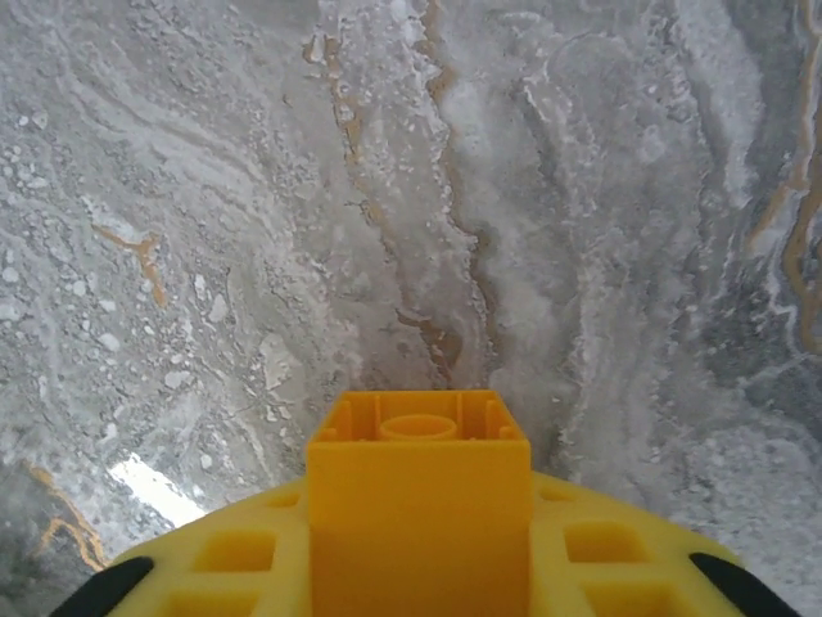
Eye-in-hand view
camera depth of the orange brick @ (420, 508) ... 2.7 in.
